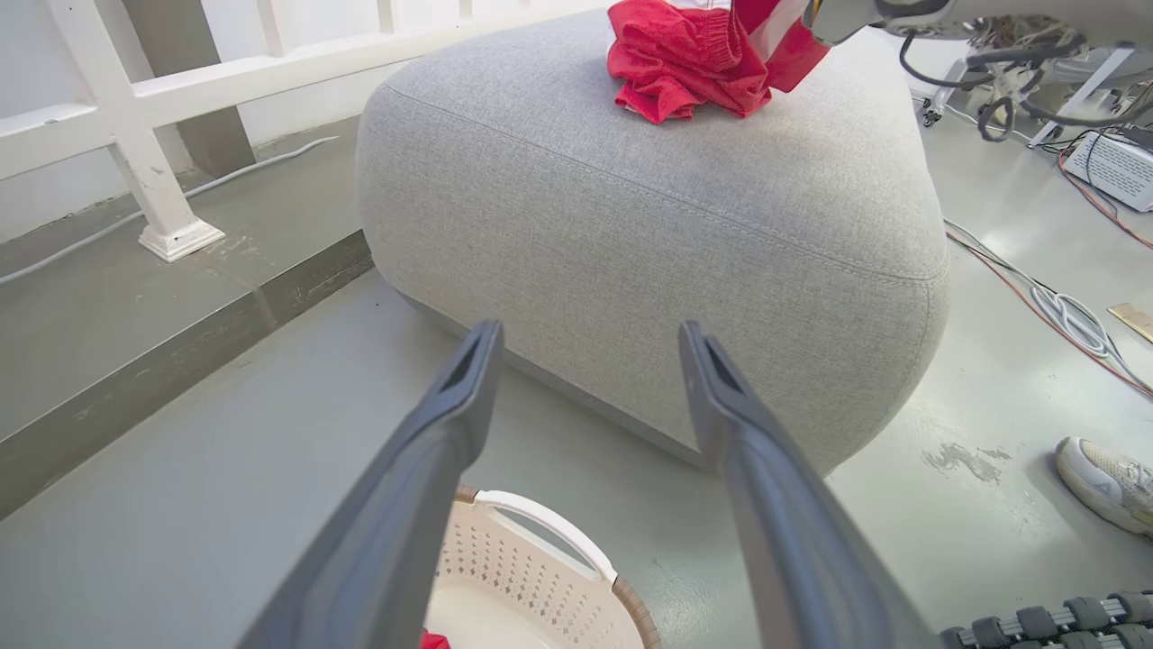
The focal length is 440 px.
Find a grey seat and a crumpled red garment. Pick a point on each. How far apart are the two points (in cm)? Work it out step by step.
Grey seat: pixel (676, 207), depth ≈ 31.0 cm
Crumpled red garment: pixel (703, 54), depth ≈ 30.7 cm
Difference in the image plane ≈ 11.0 cm
Depth difference = 31.0 − 30.7 = 0.3 cm
Total distance = √(difference in the image plane² + depth difference²) = √(11.0² + 0.3²) = 11.0 cm
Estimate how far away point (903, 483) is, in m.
0.539
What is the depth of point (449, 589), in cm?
38.2
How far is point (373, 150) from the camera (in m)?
0.400
